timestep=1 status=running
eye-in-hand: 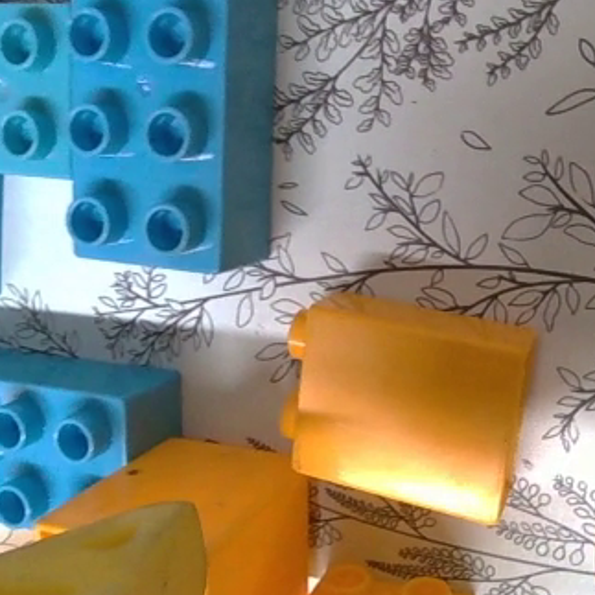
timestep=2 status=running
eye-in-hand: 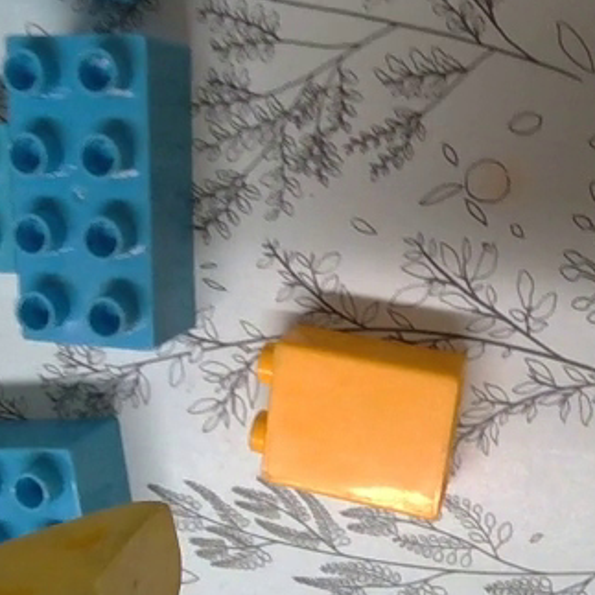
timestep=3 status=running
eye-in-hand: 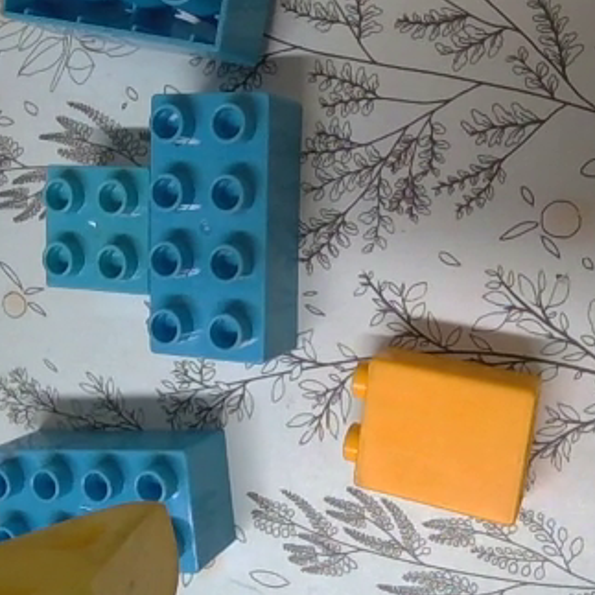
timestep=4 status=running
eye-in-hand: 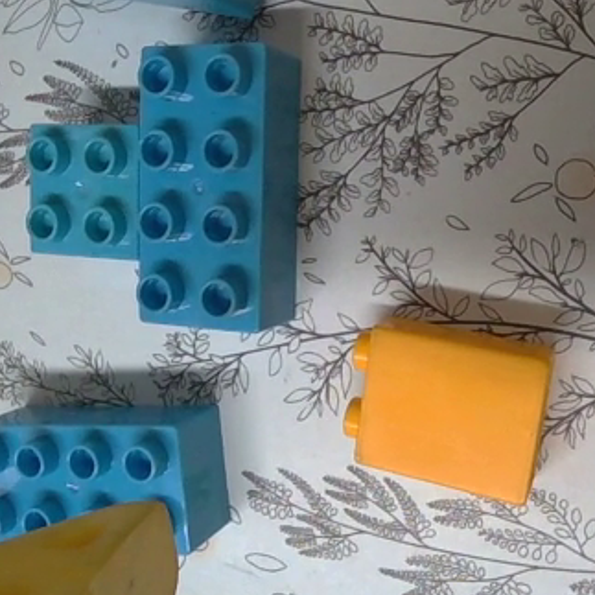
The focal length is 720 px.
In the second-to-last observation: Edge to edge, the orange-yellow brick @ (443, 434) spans 39 mm.
